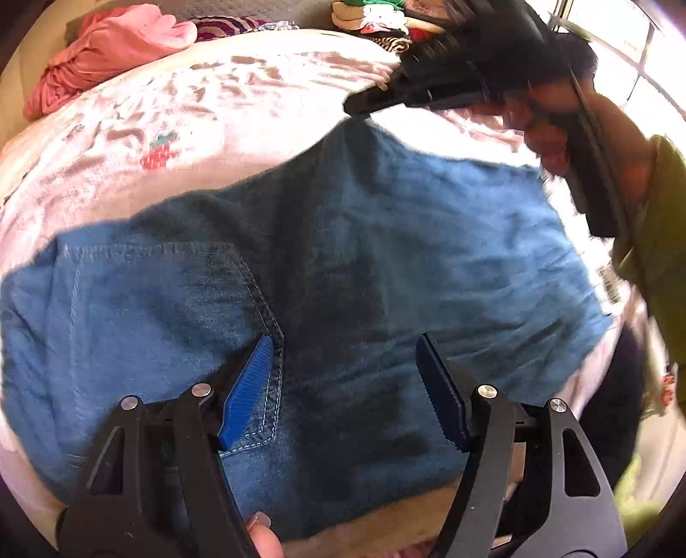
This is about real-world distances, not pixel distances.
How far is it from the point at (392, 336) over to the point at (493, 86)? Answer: 177 mm
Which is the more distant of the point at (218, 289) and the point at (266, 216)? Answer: The point at (266, 216)
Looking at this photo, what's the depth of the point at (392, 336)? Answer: 122 mm
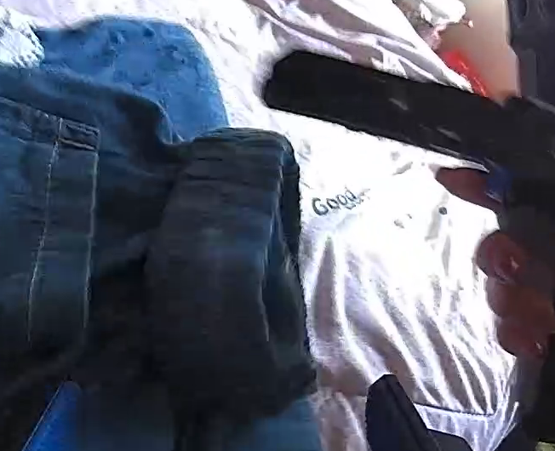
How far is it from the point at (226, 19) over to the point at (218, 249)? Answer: 271 mm
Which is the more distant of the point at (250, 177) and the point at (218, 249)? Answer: The point at (250, 177)
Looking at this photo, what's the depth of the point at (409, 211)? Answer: 344 mm
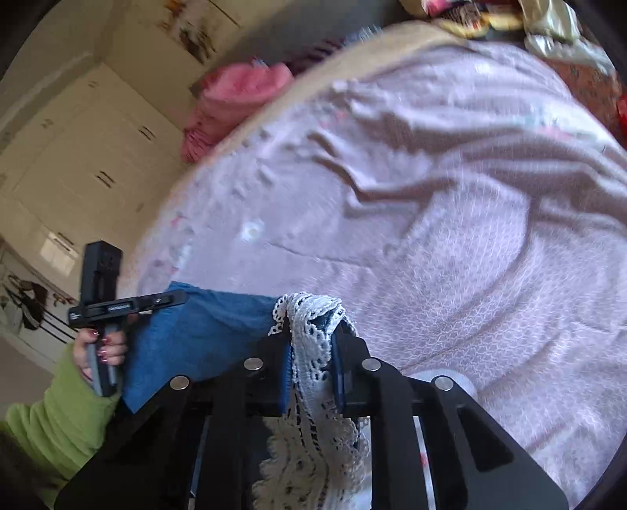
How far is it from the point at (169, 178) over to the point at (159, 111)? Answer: 989 mm
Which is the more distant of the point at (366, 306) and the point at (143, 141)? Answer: The point at (143, 141)
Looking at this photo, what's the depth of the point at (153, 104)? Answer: 2084 mm
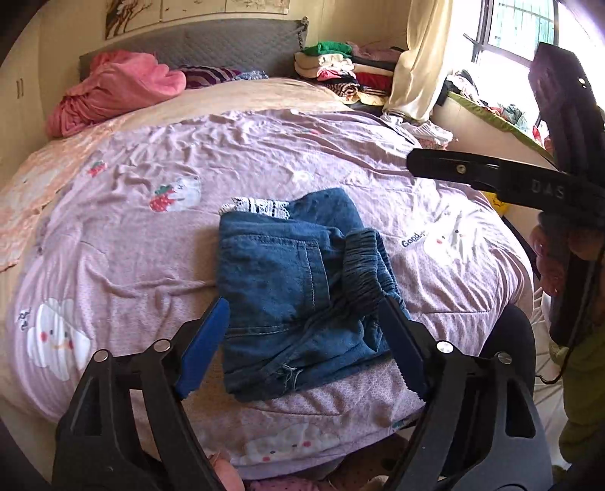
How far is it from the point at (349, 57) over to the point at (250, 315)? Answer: 1990 mm
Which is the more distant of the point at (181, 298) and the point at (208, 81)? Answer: The point at (208, 81)
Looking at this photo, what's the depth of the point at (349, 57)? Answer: 1395 mm
